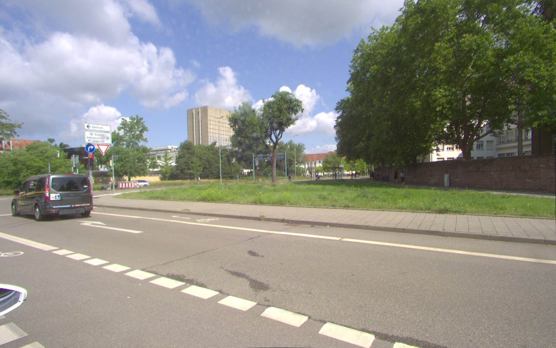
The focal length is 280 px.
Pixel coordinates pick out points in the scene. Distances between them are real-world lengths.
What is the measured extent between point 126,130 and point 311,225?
218 ft

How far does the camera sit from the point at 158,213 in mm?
13481

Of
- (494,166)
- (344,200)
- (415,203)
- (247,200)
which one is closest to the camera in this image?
(415,203)

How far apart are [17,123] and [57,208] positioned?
241 ft

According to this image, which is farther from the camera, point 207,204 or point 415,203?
point 207,204

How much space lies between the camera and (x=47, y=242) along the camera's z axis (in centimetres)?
707

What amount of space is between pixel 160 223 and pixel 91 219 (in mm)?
3327

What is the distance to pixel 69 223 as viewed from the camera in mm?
10138

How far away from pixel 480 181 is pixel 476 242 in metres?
18.9

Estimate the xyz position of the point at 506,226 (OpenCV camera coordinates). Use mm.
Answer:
(6317, 1267, 7864)

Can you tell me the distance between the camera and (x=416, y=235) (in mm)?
7736

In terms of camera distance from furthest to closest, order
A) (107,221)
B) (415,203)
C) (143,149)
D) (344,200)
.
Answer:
1. (143,149)
2. (344,200)
3. (415,203)
4. (107,221)

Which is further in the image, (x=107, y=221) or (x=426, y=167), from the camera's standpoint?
(x=426, y=167)

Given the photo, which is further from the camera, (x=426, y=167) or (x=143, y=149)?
(x=143, y=149)

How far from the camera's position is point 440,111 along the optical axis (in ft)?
71.3

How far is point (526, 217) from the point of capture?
8844 mm

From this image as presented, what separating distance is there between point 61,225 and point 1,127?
2772 inches

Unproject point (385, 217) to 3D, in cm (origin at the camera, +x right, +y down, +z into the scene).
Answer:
(372, 126, 990)

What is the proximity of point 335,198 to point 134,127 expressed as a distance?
201ft

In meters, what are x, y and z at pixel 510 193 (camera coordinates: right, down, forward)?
(14.86, 0.86, 18.17)

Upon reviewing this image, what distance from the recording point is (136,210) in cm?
1466

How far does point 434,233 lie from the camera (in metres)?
7.64

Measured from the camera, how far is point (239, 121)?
3261cm
